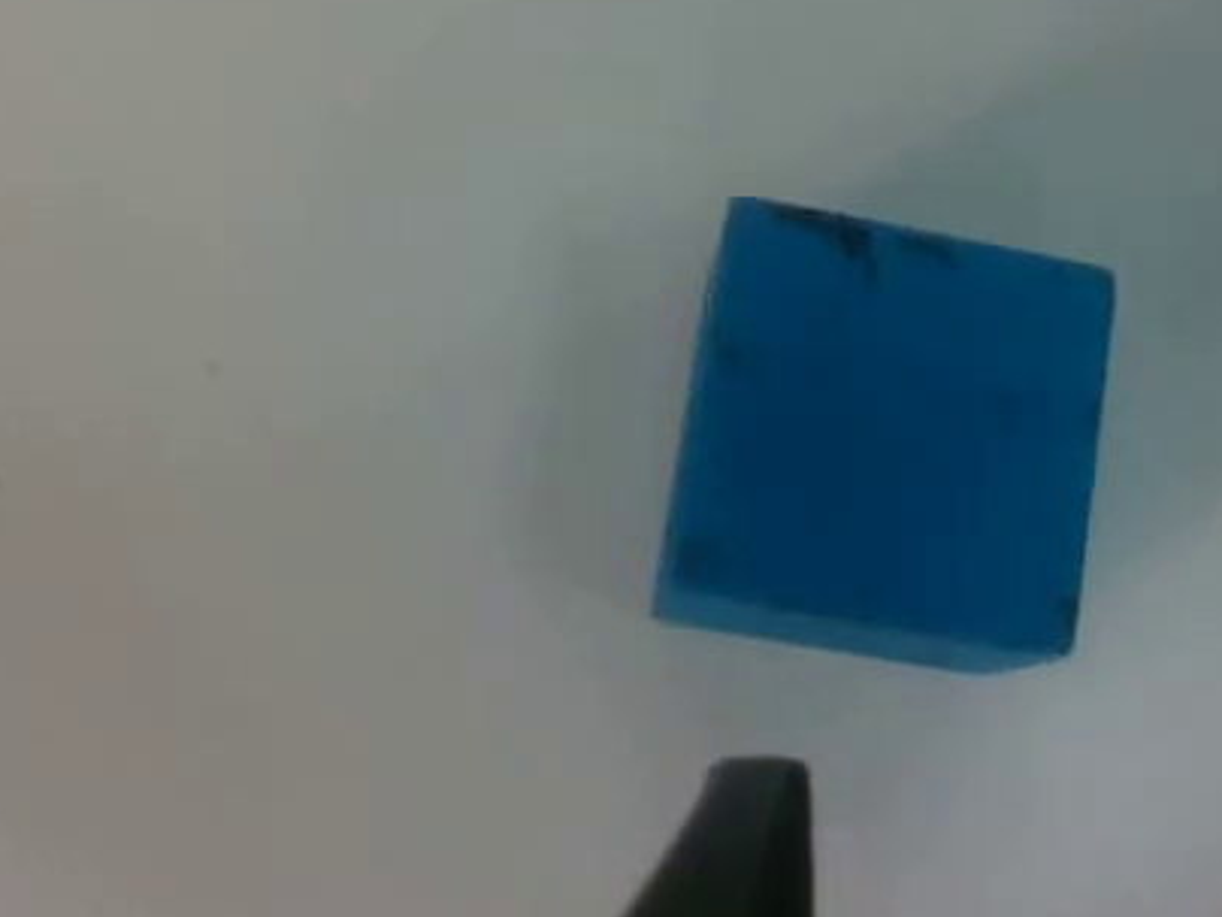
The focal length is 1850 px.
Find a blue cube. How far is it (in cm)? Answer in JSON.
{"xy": [881, 437], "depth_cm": 21.6}
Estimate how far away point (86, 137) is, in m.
0.261
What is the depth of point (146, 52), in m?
0.265
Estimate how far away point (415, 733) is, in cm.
24.9
